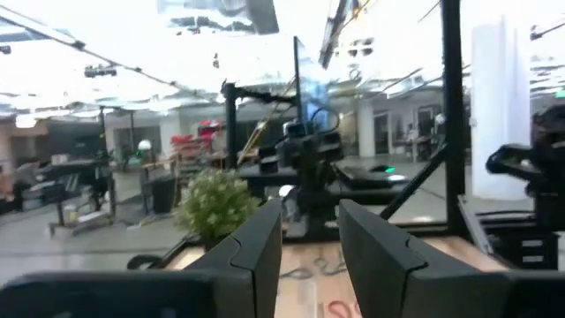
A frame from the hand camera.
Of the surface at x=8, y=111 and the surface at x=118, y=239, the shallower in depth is the surface at x=118, y=239.
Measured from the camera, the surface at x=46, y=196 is 3.60 metres away.
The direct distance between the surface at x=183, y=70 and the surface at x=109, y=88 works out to 1.02 metres.
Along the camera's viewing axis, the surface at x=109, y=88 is 3.86 metres out.
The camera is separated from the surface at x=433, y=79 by 4.10 metres.
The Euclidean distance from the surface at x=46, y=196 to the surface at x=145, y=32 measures 2.46 metres.
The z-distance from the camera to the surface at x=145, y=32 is 3.70 metres.
